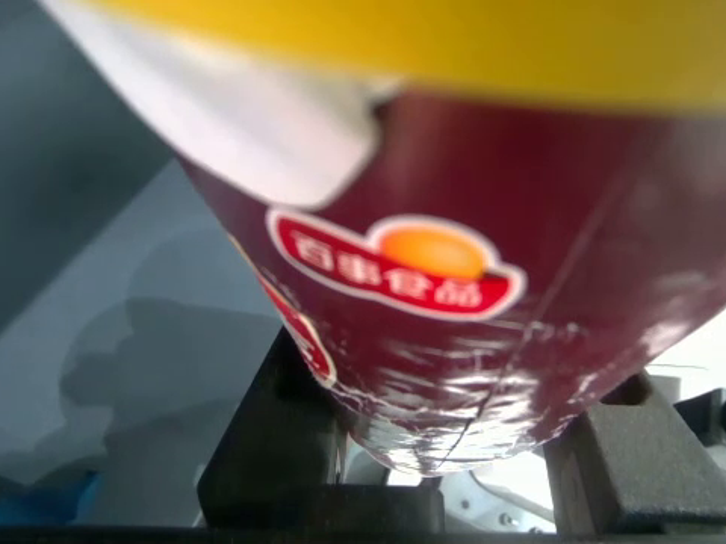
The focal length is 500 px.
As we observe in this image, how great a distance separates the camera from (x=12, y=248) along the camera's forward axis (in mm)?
256

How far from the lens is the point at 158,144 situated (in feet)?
1.00

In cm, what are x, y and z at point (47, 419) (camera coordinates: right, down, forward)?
(-13.4, 6.3, 21.8)

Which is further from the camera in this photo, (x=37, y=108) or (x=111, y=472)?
(x=37, y=108)

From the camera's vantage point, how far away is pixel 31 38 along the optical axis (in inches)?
12.79

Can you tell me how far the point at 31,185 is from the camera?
0.905 feet

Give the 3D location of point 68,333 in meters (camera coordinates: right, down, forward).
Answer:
(-0.137, 0.029, 0.240)

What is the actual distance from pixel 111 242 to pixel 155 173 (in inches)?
2.02

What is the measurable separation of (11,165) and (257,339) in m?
0.17

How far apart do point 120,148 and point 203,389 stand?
0.16 m

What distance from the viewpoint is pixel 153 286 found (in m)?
0.26

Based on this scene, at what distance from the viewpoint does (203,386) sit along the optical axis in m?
0.24

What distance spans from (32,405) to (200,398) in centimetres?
6.8

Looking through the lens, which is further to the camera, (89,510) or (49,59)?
(49,59)

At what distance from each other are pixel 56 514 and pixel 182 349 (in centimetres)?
8.0

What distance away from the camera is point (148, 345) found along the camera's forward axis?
243 mm

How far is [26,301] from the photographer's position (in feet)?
0.80

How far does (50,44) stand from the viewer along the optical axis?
1.071 feet

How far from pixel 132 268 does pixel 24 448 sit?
3.65 inches

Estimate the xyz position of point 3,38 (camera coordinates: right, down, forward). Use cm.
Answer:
(-21.8, -14.3, 31.9)
